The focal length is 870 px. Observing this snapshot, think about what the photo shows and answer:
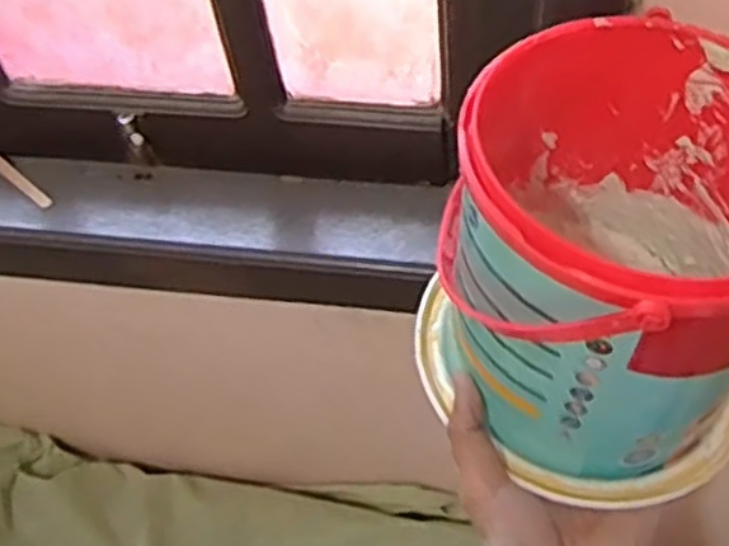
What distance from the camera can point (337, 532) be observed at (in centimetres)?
95.6

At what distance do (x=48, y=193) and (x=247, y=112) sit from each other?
0.616 ft

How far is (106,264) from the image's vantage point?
0.720m

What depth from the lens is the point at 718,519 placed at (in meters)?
0.902

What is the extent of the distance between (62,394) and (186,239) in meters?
0.398

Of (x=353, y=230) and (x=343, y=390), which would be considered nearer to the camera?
(x=353, y=230)

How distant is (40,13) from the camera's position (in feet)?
2.113

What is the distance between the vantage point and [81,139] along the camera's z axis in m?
0.728

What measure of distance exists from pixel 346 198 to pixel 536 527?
1.183 feet

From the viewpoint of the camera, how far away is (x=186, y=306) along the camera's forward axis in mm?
866

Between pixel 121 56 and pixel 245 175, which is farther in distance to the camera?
pixel 245 175

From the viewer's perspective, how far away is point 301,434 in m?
0.957

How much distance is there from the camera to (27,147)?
29.62 inches

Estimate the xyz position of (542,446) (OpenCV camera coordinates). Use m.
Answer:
(0.090, 0.087, 0.439)

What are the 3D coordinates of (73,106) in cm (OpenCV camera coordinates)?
(-23.5, -13.5, 70.5)

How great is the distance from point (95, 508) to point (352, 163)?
51.9cm

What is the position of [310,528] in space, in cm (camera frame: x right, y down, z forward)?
(-5.8, 27.8, 96.4)

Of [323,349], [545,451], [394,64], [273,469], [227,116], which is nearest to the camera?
[545,451]

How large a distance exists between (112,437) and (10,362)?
0.142 meters

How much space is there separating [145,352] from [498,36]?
1.743 feet

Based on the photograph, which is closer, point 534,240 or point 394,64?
point 534,240

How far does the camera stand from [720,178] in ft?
1.419

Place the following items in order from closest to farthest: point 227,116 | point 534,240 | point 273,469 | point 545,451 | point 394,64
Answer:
1. point 534,240
2. point 545,451
3. point 394,64
4. point 227,116
5. point 273,469
